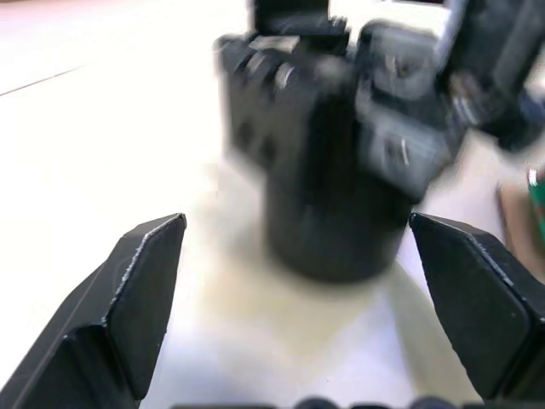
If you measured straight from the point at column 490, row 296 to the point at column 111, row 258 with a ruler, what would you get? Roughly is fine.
8 centimeters.
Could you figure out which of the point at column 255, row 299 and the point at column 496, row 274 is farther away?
The point at column 255, row 299.
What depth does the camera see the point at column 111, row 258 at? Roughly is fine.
7 centimeters.
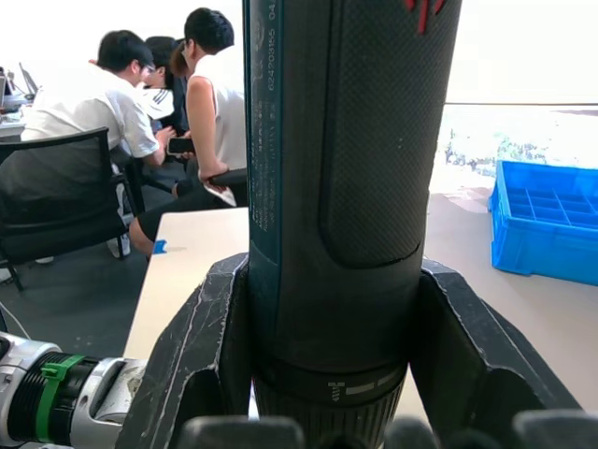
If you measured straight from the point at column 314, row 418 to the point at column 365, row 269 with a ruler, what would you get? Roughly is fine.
4 centimeters.
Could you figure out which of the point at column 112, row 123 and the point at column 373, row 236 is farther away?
The point at column 112, row 123.
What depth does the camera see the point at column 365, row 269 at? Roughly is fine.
6 centimeters.
